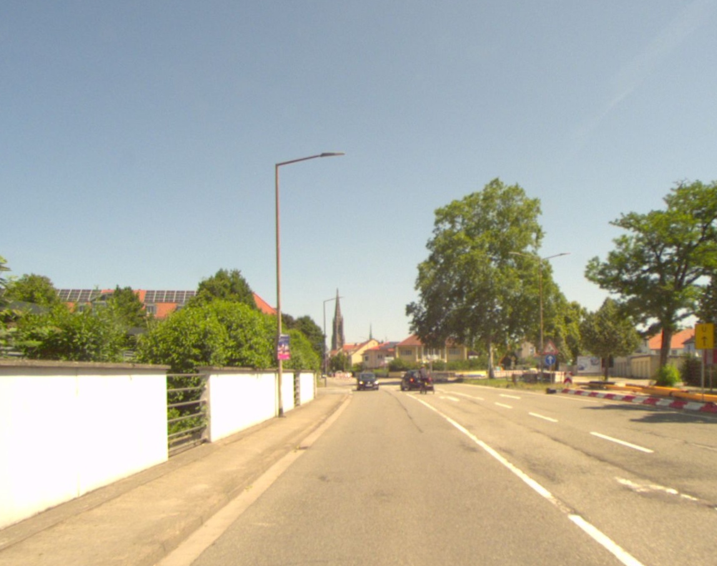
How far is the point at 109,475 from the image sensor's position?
7339mm

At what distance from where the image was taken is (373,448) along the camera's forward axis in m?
11.7

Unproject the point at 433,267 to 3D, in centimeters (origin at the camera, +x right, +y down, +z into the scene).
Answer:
(853, -149, 6388)

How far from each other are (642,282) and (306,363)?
2261 cm

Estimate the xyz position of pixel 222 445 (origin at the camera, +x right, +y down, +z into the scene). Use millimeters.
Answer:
(-2939, 3554, 12209)

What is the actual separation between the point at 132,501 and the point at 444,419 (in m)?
11.6

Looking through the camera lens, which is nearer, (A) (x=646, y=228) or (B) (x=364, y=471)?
(B) (x=364, y=471)

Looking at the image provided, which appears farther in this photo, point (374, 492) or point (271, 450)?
point (271, 450)

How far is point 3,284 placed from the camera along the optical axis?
5.87 metres

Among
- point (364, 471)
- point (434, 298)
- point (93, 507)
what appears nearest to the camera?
point (93, 507)

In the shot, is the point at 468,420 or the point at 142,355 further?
the point at 468,420

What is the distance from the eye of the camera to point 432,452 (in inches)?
415

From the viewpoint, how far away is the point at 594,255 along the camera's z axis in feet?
130

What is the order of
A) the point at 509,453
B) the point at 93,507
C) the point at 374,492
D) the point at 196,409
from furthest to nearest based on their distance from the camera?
1. the point at 196,409
2. the point at 509,453
3. the point at 374,492
4. the point at 93,507

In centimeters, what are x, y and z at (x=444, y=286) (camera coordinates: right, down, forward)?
(952, 53, 6166)

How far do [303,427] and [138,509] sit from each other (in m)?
9.77

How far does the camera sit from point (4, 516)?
535 cm

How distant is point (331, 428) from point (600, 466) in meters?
9.38

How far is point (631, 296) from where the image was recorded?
38.0m

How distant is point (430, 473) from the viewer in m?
8.35

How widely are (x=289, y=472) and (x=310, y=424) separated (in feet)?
26.5

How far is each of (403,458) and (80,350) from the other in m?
5.63

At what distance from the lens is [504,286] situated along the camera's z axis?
68972 millimetres
